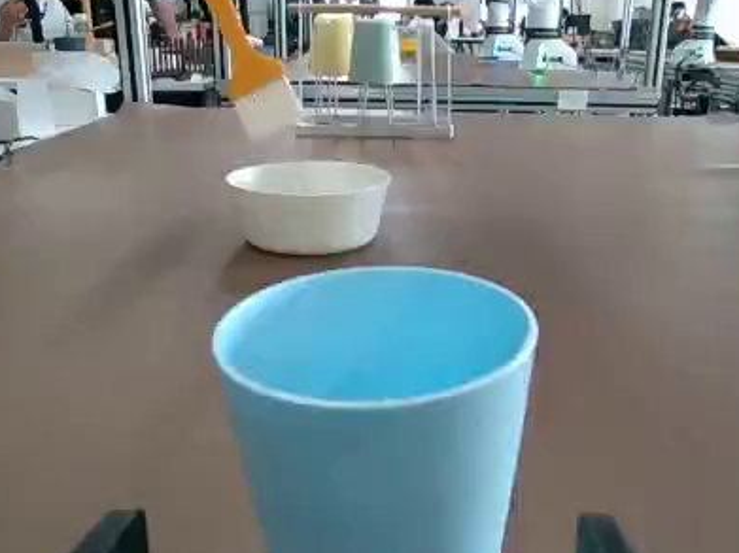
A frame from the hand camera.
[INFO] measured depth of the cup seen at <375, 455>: 15.5 centimetres.
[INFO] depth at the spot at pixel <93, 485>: 25.8 centimetres.
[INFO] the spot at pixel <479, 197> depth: 68.9 centimetres.
